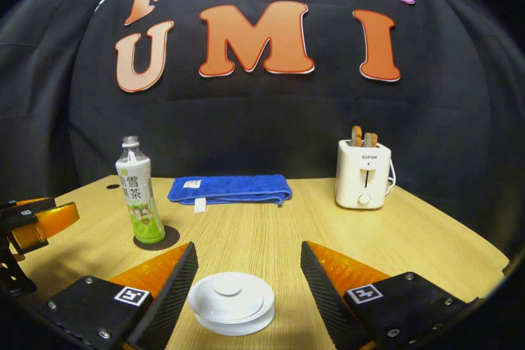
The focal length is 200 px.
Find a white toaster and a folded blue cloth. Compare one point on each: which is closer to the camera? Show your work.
White toaster: at (362, 177), depth ≈ 43.9 cm
Folded blue cloth: at (228, 188), depth ≈ 61.8 cm
Comparison: 43.9 < 61.8
Closer: white toaster
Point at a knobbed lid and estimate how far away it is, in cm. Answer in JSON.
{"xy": [226, 295], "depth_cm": 15.2}
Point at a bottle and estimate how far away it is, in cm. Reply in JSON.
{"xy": [139, 193], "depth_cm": 31.0}
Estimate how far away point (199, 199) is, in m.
0.578
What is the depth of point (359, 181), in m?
0.445
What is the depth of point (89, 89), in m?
0.760
